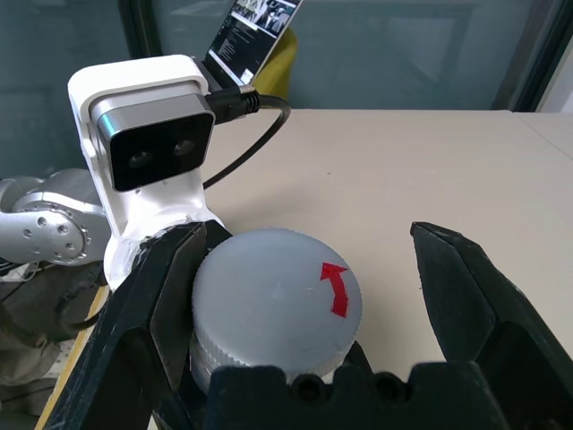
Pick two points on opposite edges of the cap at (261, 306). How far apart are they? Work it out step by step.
Real span ≈ 5.0 cm
Edges: (192, 314), (361, 297)
Span in the image = sqrt((361 - 192)^2 + (314 - 297)^2) = 170 px
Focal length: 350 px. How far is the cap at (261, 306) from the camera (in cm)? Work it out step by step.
Distance = focal length * real span / span in the image = 350 * 5.0 / 170 = 10.3 cm
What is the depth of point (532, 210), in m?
0.406
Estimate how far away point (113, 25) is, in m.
0.811
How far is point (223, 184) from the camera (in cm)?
43.1
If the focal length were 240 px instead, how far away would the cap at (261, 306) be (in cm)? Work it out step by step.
Distance = focal length * real span / span in the image = 240 * 5.0 / 170 = 7.1 cm
